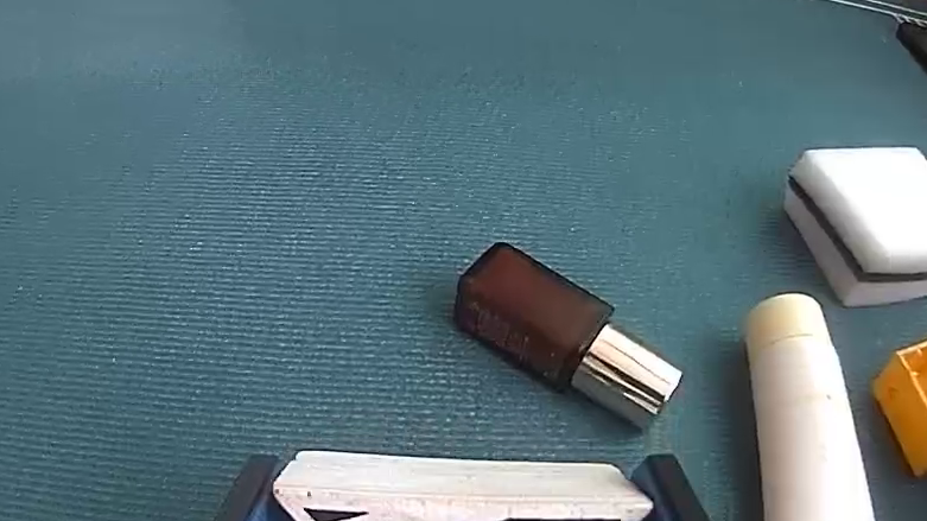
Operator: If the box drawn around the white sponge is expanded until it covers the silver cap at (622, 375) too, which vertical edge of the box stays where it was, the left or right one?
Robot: Right
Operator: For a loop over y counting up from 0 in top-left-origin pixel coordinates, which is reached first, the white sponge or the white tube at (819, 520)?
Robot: The white sponge
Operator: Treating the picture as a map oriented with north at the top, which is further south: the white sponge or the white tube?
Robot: The white tube
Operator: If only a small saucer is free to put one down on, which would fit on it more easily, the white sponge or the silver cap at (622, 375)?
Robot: The silver cap
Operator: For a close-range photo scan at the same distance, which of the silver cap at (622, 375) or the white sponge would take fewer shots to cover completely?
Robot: The silver cap
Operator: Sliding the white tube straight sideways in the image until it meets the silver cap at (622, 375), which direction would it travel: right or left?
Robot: Left
